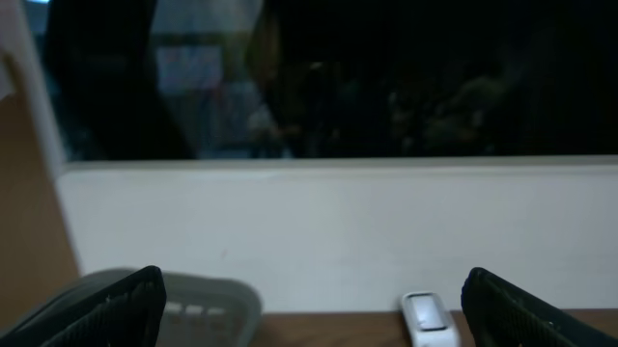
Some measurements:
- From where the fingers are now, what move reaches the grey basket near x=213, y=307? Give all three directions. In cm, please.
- Left: 14 centimeters / down: 30 centimeters / forward: 25 centimeters
